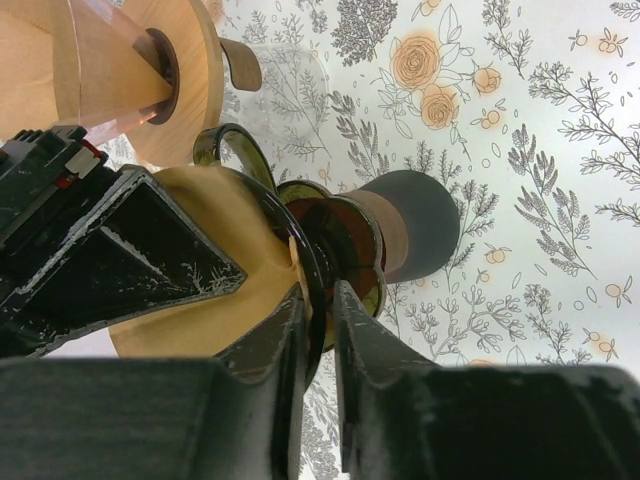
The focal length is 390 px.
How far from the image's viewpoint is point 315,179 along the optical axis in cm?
38.1

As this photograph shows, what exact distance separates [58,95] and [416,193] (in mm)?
221

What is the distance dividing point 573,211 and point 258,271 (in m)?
0.213

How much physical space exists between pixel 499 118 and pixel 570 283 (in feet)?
0.407

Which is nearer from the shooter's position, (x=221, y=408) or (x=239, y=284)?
(x=221, y=408)

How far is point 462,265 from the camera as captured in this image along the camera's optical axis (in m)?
0.310

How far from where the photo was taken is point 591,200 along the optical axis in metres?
0.250

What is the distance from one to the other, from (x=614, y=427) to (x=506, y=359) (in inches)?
12.11

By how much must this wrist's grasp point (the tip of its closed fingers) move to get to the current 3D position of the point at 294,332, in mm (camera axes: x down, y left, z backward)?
(3, 6, 51)

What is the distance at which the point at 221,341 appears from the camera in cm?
17.5

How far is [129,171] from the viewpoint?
136 mm

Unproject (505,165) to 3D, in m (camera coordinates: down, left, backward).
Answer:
(-0.054, -0.127, -0.277)

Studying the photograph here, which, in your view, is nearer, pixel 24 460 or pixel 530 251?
pixel 24 460

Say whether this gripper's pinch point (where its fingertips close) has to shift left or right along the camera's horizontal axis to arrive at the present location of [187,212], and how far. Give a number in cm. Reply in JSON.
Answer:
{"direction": "left", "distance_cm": 5.4}

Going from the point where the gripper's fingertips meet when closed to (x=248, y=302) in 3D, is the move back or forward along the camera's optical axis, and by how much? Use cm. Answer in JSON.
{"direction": "forward", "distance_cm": 3.0}

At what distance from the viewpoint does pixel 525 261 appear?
0.281 m

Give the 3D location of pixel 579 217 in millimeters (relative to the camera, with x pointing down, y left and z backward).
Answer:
(-16, -167, -256)

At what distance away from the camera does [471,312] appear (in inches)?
12.32

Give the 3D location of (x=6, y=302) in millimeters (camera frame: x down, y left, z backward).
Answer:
(19, 97, -118)

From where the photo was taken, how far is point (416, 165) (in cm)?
31.7

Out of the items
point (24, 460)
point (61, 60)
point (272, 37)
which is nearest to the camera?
point (24, 460)

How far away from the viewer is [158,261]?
154 millimetres

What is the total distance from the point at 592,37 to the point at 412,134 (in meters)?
0.127

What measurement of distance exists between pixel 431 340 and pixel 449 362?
23mm

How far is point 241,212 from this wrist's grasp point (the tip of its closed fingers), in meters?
0.048

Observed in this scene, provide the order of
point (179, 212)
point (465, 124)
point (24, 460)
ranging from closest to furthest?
point (24, 460) → point (179, 212) → point (465, 124)

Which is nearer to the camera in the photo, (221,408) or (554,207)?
(221,408)
